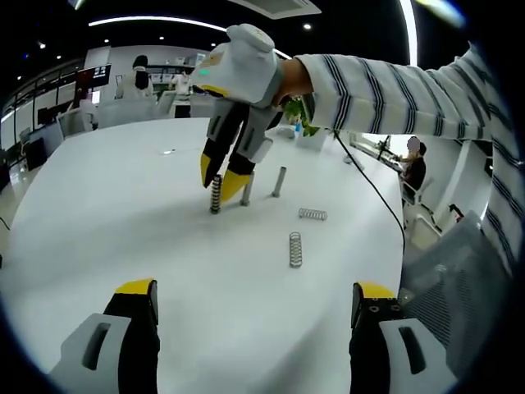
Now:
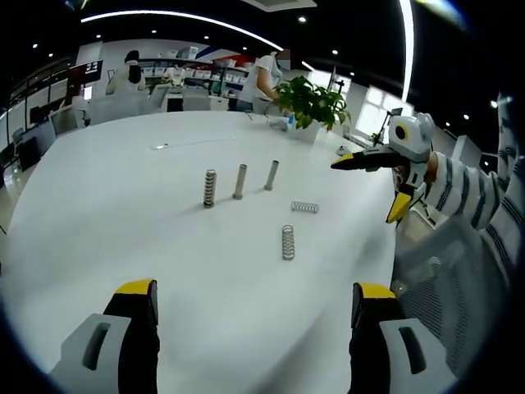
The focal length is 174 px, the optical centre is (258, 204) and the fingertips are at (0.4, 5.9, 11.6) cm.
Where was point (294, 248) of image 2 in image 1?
[302, 256]
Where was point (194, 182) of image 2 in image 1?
[200, 188]
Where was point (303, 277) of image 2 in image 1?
[309, 285]
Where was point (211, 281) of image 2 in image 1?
[215, 288]
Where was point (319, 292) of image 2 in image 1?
[325, 300]
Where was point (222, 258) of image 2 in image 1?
[228, 264]
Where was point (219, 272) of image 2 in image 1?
[224, 278]
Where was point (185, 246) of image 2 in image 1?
[190, 251]
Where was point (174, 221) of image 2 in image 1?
[179, 226]
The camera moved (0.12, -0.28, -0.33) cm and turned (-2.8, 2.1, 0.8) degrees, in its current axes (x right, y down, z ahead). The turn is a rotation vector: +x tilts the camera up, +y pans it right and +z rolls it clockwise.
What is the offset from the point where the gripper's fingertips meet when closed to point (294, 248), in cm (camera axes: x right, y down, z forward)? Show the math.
Same point in image 1: (302, 256)
Lens distortion: small
With the camera's turn undone = (302, 256) rotated by (2.8, -2.1, -0.8) degrees = (295, 246)
Disparity in y = 246 − 248 = -2 px, too small to triangulate
Estimated depth ≈ 22.5 cm
Right of the camera ≈ 4.8 cm
Down from the camera ≈ 6.0 cm
Offset = (right, down, depth) − fingertips = (4.8, 6.0, 22.5) − (0.4, 5.9, 11.6) = (4.4, 0.1, 10.9) cm
Between the fingers? no
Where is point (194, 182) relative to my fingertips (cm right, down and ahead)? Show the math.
Same point in image 1: (200, 188)
Lens distortion: small
With the camera's turn undone = (200, 188) rotated by (2.8, -2.1, -0.8) degrees = (192, 180)
Disparity in x = 192 − 194 = -2 px, too small to triangulate
Estimated depth ≈ 29.7 cm
Right of the camera ≈ -11.7 cm
Down from the camera ≈ -3.9 cm
Offset = (right, down, depth) − fingertips = (-11.7, -3.9, 29.7) − (0.4, 5.9, 11.6) = (-12.1, -9.8, 18.1) cm
Between the fingers? no
